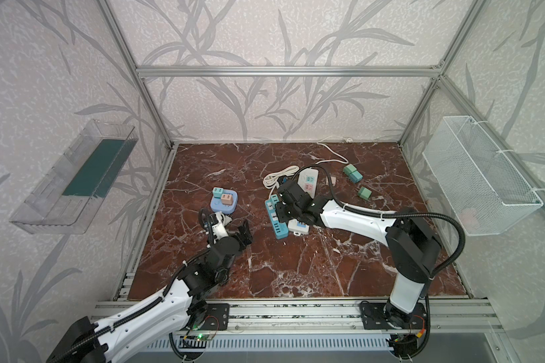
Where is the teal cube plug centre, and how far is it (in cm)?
(217, 192), 97.2 cm
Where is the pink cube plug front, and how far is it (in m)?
(227, 199), 0.951 m
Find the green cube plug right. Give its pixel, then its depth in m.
(364, 193), 1.034 m
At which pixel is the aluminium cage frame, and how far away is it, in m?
(140, 72), 0.964 m
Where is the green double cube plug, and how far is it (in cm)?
(353, 174), 109.0 cm
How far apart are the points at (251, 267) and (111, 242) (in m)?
0.497
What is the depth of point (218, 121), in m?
1.196
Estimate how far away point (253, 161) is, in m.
1.177
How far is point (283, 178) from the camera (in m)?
0.815
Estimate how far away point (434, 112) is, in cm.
105.4
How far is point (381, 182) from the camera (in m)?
1.094
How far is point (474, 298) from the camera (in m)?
0.834
